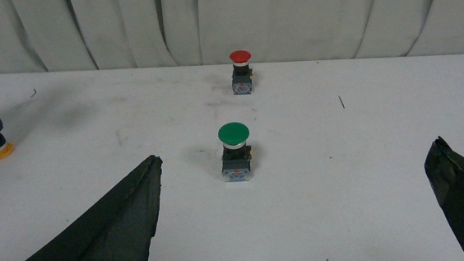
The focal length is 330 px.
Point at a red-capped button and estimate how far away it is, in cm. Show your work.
Location: (239, 56)
Edges: (229, 56), (250, 56)
Size in the image = 250 − 229 = 21 px
Real size ≈ 3.7 cm
Distance from the camera = focal length × real size / size in the image = 330 × 3.7 / 21 = 58.1 cm
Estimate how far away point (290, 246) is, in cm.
35.4
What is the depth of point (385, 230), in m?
0.37
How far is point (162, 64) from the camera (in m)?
0.70
